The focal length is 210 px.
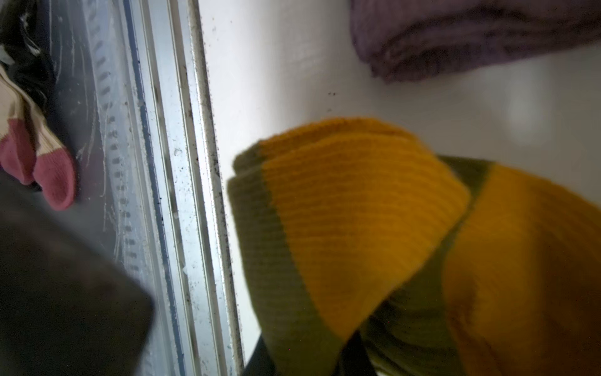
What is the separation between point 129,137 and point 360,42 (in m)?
0.188

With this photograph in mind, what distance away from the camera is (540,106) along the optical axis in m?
0.066

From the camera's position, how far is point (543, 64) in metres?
0.065

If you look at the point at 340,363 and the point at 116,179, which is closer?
the point at 340,363

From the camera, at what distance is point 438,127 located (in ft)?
0.258

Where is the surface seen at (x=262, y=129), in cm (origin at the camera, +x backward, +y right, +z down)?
(-11.5, -2.4, -2.7)

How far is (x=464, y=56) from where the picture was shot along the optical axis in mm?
67

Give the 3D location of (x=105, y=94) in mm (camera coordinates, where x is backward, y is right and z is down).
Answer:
(-177, -170, -70)

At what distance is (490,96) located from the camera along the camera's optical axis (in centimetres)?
7.1

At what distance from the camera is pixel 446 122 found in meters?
0.077

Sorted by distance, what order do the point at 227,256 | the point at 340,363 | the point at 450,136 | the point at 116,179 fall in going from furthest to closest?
the point at 116,179 → the point at 227,256 → the point at 450,136 → the point at 340,363

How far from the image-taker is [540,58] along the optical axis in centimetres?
6.5

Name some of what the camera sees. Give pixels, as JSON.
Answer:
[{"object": "folded olive sock", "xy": [358, 211]}]

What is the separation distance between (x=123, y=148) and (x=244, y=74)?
13.3 centimetres

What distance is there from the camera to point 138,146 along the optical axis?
163 millimetres

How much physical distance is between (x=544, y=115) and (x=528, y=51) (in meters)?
0.019

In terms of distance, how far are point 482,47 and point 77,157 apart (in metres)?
0.323
